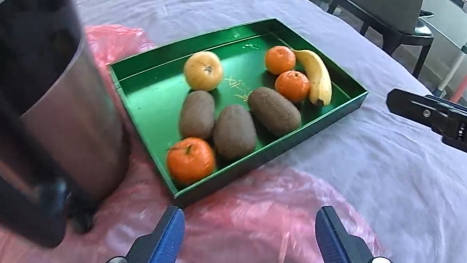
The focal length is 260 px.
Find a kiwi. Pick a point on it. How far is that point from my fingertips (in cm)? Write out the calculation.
Where the fingertips would meet: at (246, 212), depth ≈ 13.1 cm
Kiwi: at (271, 108), depth ≈ 30.5 cm
Ahead = object depth − fingertip depth = 30.5 − 13.1 = 17.4 cm
Right of the fingertips ≈ 2.8 cm
Down from the fingertips ≈ -7.6 cm
Total distance = √(ahead² + right² + down²) = √(17.4² + 2.8² + (-7.6)²) = 19.2 cm
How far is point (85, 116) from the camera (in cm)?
18.3
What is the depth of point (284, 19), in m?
0.50
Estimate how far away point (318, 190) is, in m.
0.25
